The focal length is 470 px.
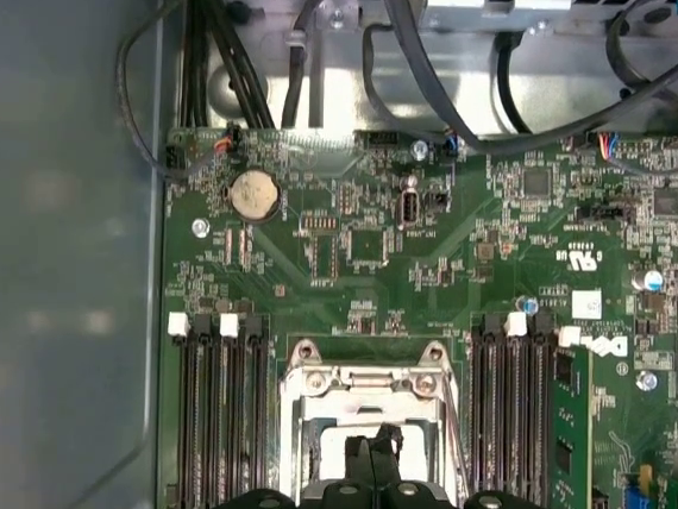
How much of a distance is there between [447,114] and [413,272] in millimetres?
70

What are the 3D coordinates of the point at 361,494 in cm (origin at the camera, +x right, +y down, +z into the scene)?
(0.5, 5.6, 10.8)

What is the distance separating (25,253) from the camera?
0.399ft

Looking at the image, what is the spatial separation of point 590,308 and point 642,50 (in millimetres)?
130

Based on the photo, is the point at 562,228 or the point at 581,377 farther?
the point at 562,228

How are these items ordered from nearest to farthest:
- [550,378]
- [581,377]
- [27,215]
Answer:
[27,215] < [581,377] < [550,378]

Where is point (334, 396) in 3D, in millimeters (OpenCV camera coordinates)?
(-2, 60, 198)

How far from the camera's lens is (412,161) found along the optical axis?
0.209m

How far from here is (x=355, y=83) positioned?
225 millimetres

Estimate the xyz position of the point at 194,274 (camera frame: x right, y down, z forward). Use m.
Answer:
(-0.063, 0.009, 0.206)

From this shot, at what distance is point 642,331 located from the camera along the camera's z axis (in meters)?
0.204

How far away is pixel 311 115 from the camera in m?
0.225

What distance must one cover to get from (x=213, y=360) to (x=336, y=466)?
0.068 meters

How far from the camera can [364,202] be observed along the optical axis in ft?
0.683

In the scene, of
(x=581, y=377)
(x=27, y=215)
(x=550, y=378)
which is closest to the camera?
(x=27, y=215)

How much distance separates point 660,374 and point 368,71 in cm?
19.0

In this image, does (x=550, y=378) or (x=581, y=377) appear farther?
(x=550, y=378)

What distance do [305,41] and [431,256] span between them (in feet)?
0.386

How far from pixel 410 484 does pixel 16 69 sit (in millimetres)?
142

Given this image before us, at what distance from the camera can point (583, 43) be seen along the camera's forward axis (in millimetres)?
226

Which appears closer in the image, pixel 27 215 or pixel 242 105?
pixel 27 215

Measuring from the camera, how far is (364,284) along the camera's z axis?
206mm

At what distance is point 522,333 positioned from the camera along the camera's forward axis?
0.187 m
